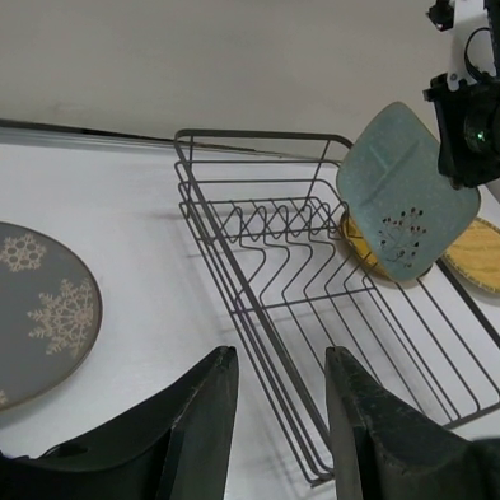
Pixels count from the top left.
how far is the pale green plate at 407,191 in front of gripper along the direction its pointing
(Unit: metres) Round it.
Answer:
0.33 m in the pointing direction.
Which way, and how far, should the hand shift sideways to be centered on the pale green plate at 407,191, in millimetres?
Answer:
121 mm to the right or so.
